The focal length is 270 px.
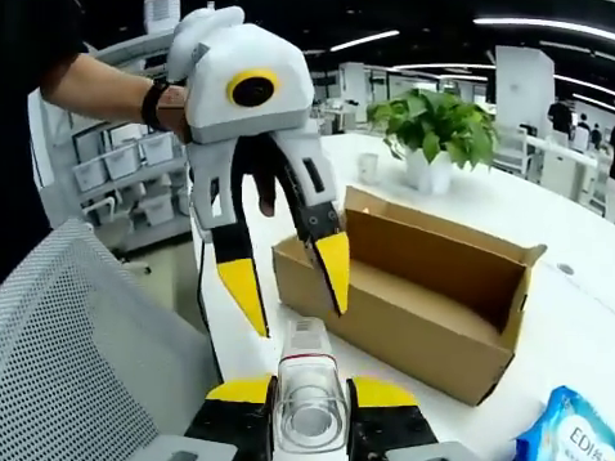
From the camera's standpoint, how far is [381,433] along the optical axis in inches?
2.31

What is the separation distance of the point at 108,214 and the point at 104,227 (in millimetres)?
113

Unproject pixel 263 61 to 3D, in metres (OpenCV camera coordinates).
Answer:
(-0.022, -0.086, 0.118)

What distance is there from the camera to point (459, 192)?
721 millimetres

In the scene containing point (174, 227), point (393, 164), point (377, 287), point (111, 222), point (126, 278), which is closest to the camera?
point (126, 278)

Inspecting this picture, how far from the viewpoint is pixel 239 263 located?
5.91 inches

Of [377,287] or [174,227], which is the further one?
[174,227]

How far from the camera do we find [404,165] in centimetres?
100.2

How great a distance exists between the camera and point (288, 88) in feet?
0.436

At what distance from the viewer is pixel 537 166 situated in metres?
2.319

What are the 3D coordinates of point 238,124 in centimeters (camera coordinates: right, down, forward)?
(-4.1, -6.4, 15.0)

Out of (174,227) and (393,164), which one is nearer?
(393,164)

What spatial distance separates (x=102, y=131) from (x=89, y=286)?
3412 millimetres

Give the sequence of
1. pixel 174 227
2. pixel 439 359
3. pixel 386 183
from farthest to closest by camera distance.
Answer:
pixel 174 227, pixel 386 183, pixel 439 359

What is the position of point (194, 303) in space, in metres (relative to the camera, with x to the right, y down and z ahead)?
(-0.703, 0.445, 1.553)

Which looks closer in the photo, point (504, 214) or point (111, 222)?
point (504, 214)

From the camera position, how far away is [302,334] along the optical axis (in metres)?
0.147

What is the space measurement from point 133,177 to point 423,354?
2.298 m

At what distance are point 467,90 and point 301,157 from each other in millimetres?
6479

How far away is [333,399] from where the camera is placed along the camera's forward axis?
3.37 inches

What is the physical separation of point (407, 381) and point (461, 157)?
0.572 metres

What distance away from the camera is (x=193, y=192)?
159mm

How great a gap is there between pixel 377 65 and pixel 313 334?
681.7cm
